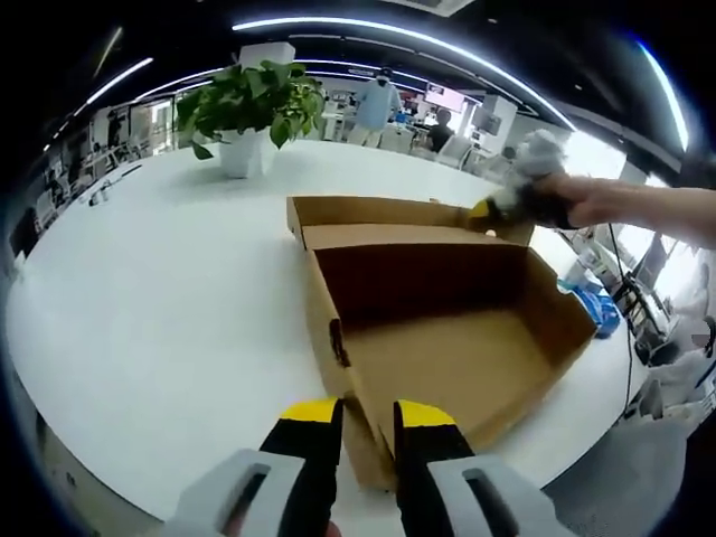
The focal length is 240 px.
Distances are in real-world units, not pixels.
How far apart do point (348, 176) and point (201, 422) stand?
1.940 ft

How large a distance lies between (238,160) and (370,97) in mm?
2380

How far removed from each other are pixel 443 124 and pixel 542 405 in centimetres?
297.9

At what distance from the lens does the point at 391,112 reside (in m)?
2.144

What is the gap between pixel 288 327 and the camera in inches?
8.49

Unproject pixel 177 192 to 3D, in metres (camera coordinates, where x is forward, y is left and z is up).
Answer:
(0.376, 0.446, 0.230)

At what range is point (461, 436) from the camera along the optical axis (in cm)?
7.2

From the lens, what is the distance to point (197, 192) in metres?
0.384

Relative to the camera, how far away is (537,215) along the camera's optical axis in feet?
0.815

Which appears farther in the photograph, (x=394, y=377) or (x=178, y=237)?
(x=178, y=237)

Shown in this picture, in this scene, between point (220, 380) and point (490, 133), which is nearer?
point (220, 380)

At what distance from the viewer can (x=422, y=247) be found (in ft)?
0.651

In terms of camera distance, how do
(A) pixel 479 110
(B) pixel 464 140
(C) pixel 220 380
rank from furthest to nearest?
(A) pixel 479 110 → (B) pixel 464 140 → (C) pixel 220 380

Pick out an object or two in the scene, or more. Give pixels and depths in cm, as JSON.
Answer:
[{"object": "open brown cardboard shoe box", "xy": [448, 323], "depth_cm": 23.9}]

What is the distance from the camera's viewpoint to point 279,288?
24.8cm

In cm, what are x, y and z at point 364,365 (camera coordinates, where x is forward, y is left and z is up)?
(19.1, 0.4, -6.1)

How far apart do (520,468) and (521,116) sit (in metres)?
6.491

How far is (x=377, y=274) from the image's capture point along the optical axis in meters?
0.199
